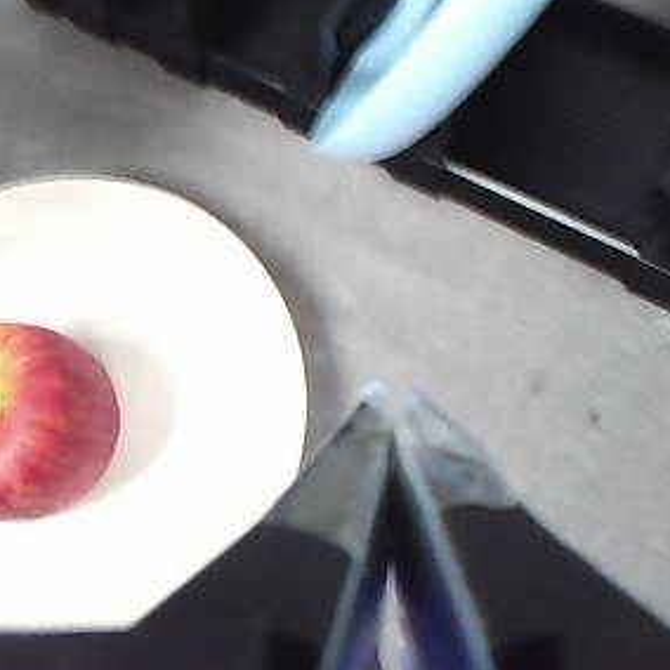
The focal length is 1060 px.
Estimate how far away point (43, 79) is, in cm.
48.7
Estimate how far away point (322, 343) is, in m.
0.426
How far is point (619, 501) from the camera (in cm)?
39.1
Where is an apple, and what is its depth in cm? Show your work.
Position in the image: (10, 404)
Edge pixels: (8, 324), (8, 517)
Size in pixels = 517 - 324 = 193 px
Physical size ≈ 6.4 cm
Depth = focal length · physical size / size in pixels = 1060 · 6.4 / 193 = 35.2 cm
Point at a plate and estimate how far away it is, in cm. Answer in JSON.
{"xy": [109, 263], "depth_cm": 44.4}
